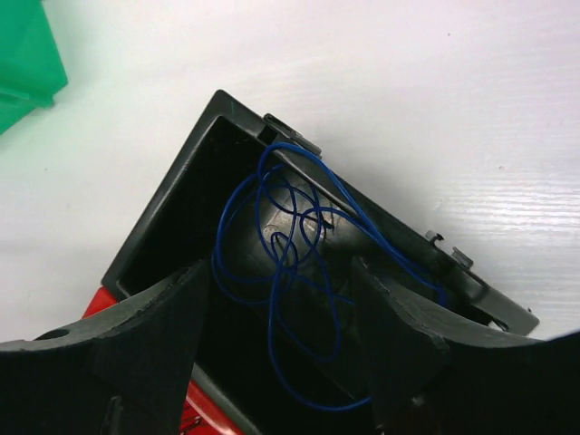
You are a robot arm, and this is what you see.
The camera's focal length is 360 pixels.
the green bin at x=33, y=74 axial distance ahead of gripper (inches) ... 7
the green bin at x=33, y=74 left/right from fingers (inches; use signs: + is right) ... -8
